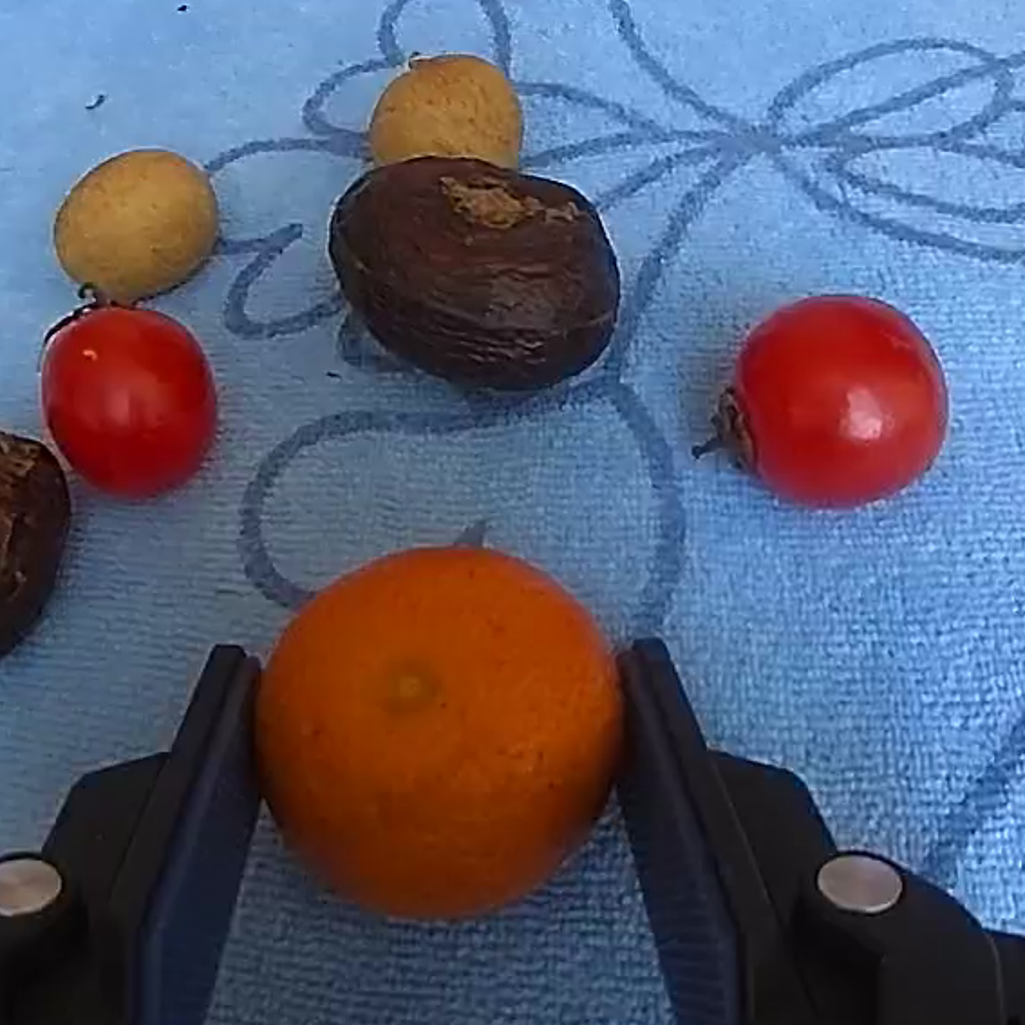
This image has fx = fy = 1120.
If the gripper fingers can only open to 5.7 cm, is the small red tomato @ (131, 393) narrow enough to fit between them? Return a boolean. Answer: True
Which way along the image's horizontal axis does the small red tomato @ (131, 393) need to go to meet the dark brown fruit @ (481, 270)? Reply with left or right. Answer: right
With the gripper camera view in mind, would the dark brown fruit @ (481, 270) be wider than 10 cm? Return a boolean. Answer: False
